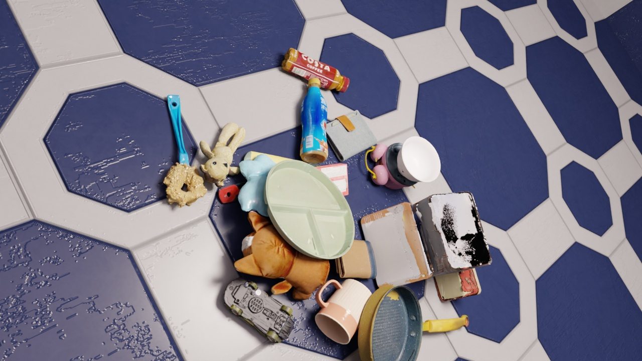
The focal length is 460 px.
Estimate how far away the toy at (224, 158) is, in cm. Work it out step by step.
Edges: (228, 123), (218, 187)
Actual size: about 13.5 cm
Size in the image = sqrt((228 - 218)^2 + (187 - 123)^2) = 65 px
Depth = focal length * actual size / size in the image = 460 * 13.5 / 65 = 95.5 cm
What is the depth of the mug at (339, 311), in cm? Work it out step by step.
Edges: (355, 279), (330, 339)
Actual size: about 13.4 cm
Size in the image = sqrt((355 - 330)^2 + (339 - 279)^2) = 65 px
Depth = focal length * actual size / size in the image = 460 * 13.4 / 65 = 94.8 cm
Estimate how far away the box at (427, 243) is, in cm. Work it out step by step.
Edges: (373, 252), (481, 224)
Actual size: about 25.4 cm
Size in the image = sqrt((481 - 373)^2 + (252 - 224)^2) = 112 px
Depth = focal length * actual size / size in the image = 460 * 25.4 / 112 = 104.3 cm
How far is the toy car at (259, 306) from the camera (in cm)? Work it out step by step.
Edges: (226, 286), (291, 331)
Actual size: about 15.2 cm
Size in the image = sqrt((291 - 226)^2 + (331 - 286)^2) = 79 px
Depth = focal length * actual size / size in the image = 460 * 15.2 / 79 = 88.5 cm
